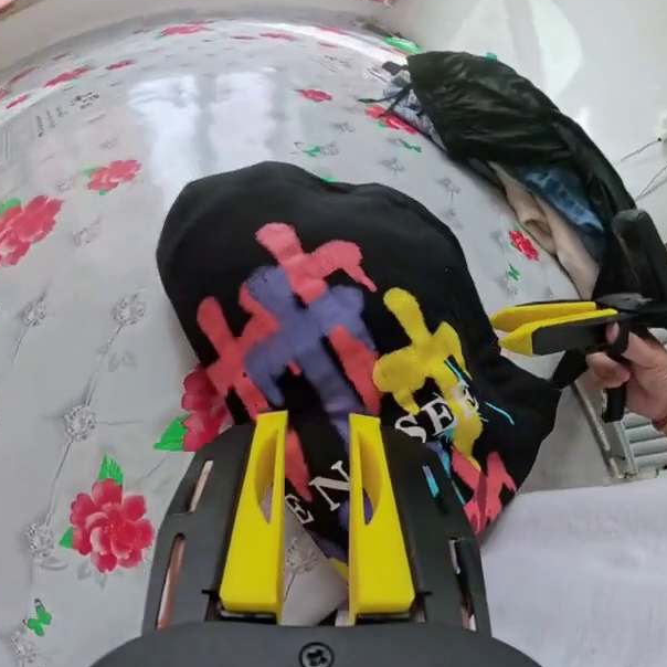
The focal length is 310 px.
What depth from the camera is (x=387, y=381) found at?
22.0cm

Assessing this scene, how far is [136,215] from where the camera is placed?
1.111ft

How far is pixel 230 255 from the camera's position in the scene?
0.239 metres

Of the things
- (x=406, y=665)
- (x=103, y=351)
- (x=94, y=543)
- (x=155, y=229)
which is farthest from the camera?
(x=155, y=229)

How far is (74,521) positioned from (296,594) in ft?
0.678

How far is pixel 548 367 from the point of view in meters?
0.441

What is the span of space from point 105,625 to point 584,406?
2861 mm

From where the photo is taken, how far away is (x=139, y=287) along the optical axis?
293 mm

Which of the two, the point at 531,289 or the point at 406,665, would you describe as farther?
the point at 531,289

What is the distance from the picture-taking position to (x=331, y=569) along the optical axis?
0.215m

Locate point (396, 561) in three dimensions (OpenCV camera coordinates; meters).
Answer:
(0.016, 0.053, 0.059)

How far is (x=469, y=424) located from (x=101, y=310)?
0.364 meters

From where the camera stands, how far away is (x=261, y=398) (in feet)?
0.745

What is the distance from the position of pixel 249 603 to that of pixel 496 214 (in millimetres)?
725

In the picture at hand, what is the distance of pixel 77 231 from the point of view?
30.8 cm

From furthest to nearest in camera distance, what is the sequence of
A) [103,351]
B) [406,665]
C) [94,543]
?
[103,351] → [94,543] → [406,665]

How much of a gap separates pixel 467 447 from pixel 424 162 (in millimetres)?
578

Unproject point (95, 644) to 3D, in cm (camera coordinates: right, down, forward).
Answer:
(-20.7, 24.0, 11.8)

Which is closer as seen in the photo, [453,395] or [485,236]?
[453,395]

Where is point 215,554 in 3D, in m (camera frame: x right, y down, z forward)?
(-0.028, 0.050, 0.057)

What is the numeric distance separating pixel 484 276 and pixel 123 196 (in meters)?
0.530

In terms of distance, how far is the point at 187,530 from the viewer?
63mm
